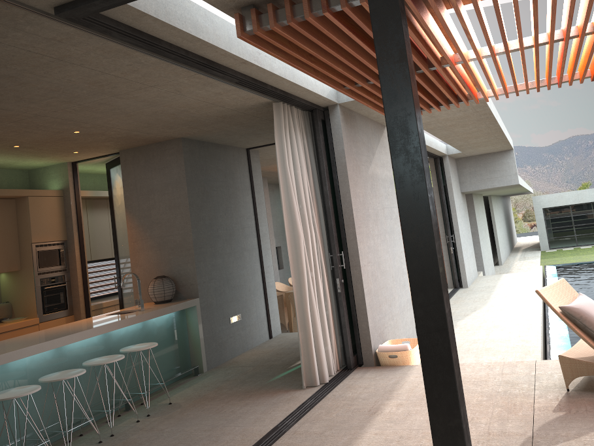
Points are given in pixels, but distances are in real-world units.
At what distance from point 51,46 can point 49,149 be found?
370 cm

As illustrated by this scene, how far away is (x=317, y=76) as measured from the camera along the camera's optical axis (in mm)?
4571

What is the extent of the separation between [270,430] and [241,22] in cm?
320

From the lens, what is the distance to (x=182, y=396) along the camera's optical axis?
6.30m

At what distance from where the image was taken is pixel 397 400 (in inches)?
205

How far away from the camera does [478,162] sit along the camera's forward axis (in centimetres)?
1520

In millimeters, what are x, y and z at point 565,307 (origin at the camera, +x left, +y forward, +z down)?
(-2222, 4805, 697)

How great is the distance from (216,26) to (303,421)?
327cm

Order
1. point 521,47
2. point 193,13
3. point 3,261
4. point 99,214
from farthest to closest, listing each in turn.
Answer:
point 99,214 → point 3,261 → point 521,47 → point 193,13

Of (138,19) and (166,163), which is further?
(166,163)

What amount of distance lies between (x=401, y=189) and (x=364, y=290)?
4.37 m

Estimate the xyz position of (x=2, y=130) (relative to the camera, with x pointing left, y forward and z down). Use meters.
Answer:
(2.97, 5.82, -0.93)

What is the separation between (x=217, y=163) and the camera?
8.17 meters

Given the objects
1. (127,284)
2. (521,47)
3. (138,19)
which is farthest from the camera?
(127,284)

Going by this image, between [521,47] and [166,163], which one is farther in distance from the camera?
[166,163]

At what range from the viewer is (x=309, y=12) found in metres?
3.23

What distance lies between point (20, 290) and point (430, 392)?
271 inches

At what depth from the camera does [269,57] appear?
4916 millimetres

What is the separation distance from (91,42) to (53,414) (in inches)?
135

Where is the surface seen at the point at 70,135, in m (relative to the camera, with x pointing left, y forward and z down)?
(2.53, 6.47, -0.98)

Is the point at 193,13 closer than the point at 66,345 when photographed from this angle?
Yes

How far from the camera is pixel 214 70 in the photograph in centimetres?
454

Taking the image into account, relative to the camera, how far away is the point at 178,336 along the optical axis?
23.5 feet
